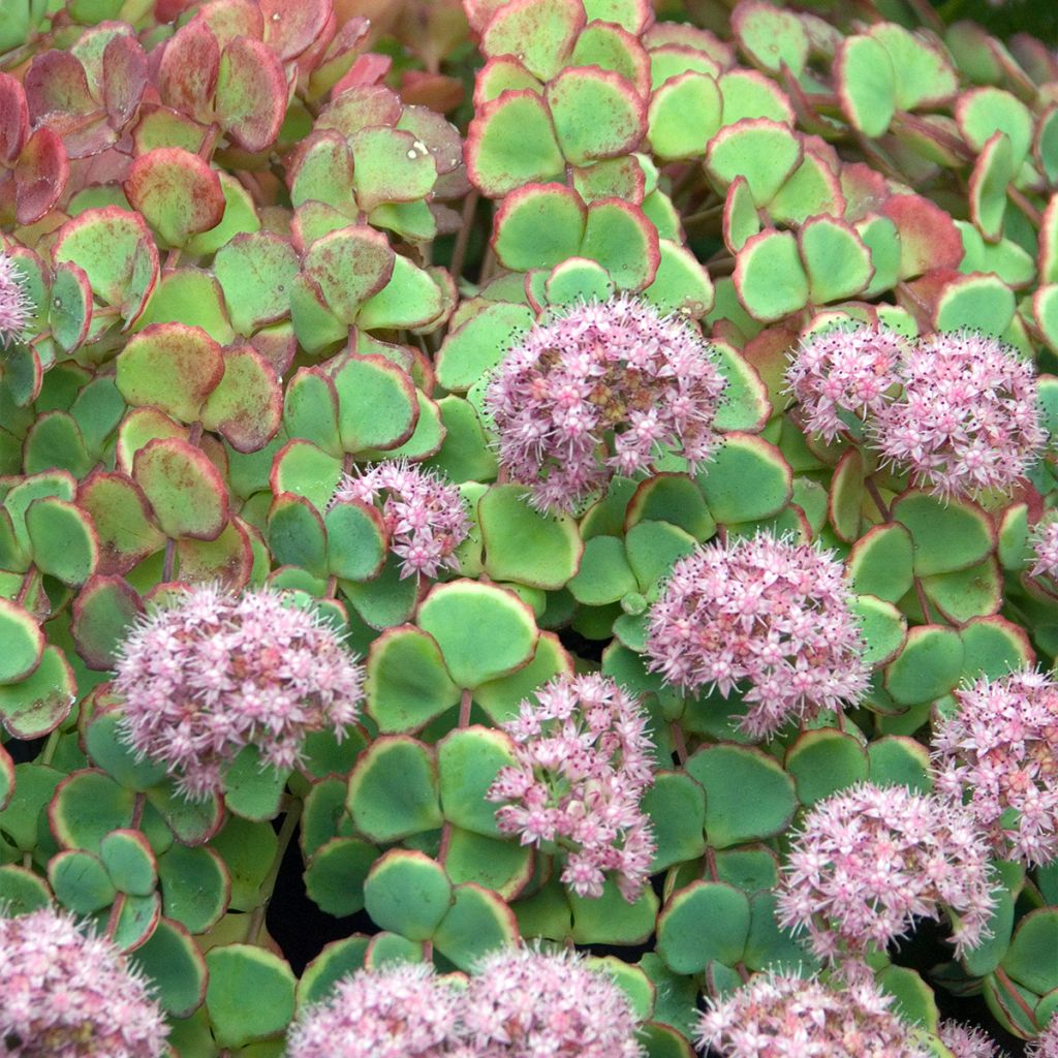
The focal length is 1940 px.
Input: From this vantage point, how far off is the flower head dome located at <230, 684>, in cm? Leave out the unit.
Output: 33.8
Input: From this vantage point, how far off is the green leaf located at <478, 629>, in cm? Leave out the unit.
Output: 36.4
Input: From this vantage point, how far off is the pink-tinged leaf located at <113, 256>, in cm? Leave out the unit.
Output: 40.0
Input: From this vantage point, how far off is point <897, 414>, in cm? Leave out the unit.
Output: 38.8
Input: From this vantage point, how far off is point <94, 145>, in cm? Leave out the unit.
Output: 42.1
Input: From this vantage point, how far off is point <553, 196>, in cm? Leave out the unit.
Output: 40.4
